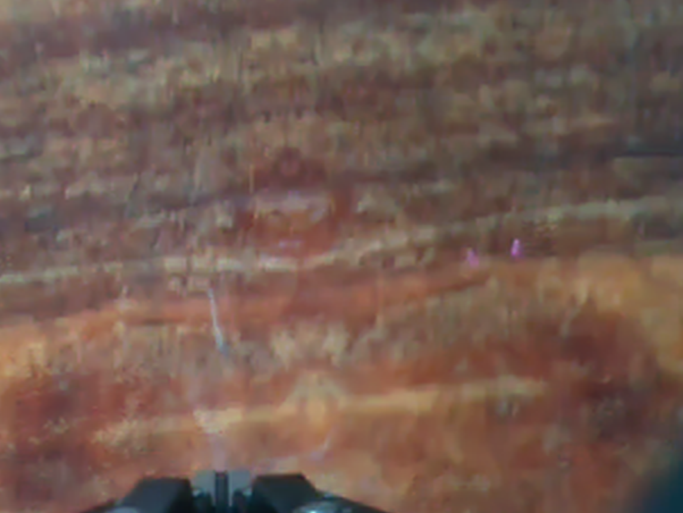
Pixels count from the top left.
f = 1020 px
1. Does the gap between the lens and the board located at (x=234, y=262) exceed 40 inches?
No.
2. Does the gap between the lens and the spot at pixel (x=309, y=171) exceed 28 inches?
No.
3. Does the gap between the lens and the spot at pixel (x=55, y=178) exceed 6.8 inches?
Yes.
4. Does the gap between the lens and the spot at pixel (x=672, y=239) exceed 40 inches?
No.
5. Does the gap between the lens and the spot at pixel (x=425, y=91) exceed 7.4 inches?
Yes.
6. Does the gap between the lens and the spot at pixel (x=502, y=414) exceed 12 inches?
Yes.
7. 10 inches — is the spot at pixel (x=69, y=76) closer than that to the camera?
No.
